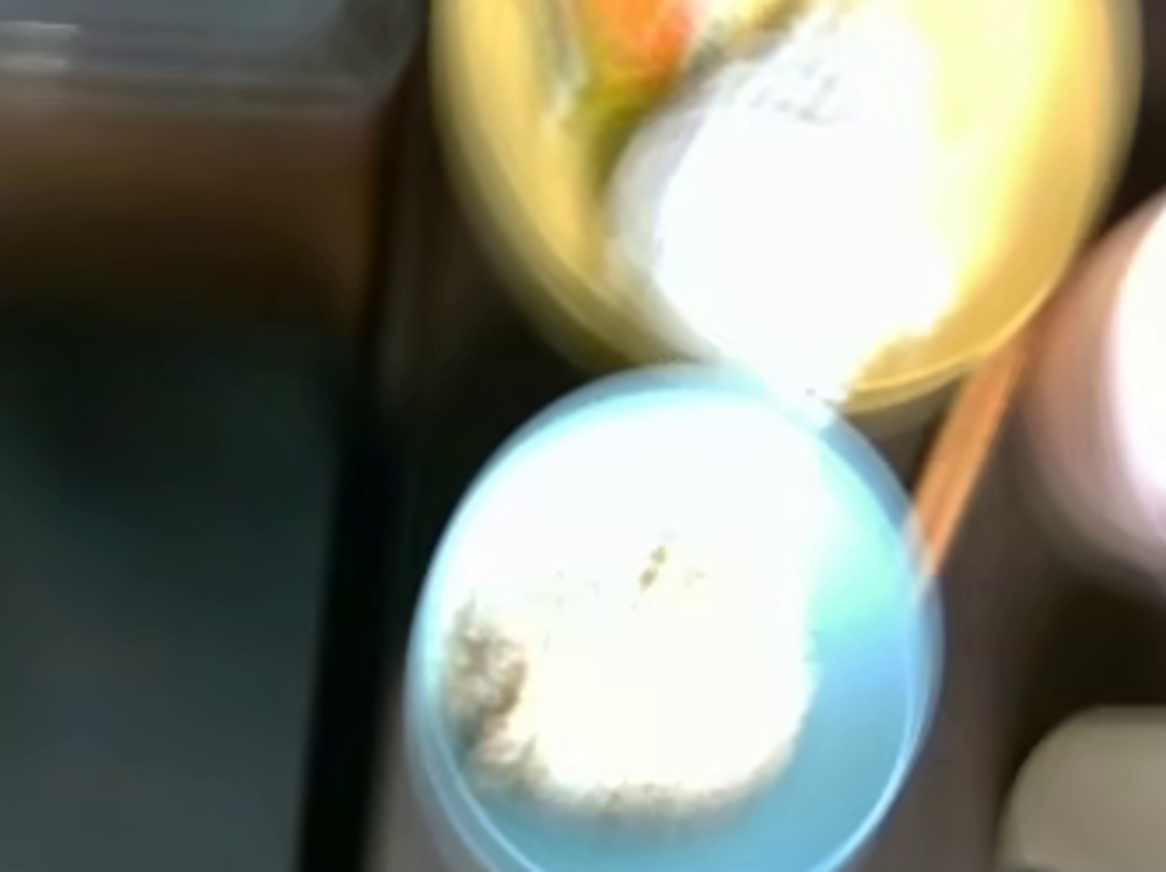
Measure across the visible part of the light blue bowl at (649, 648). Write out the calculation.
Physical size ≈ 12.3 cm
Edges: (435, 563), (913, 754)
Apparent size = √((913 - 435)² + (754 - 563)²) = 515 px
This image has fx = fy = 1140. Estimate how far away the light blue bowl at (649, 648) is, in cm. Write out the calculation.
Depth = focal length × physical size / apparent size = 1140 × 12.3 / 515 = 27.2 cm
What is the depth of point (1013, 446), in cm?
32.3
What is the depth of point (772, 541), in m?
0.294
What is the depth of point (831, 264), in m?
0.295
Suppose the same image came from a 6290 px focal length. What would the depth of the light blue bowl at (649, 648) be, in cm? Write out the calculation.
Depth = focal length × physical size / apparent size = 6290 × 12.3 / 515 = 150.2 cm
